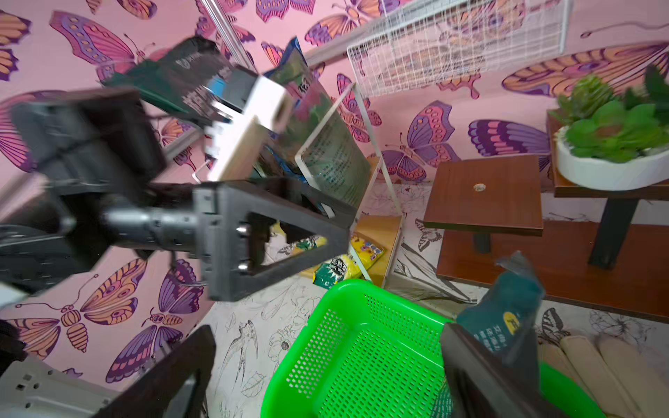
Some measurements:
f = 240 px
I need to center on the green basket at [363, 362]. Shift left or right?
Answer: Right
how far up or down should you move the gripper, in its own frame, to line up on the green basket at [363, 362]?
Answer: 35.0 cm down
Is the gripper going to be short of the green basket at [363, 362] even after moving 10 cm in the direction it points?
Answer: Yes
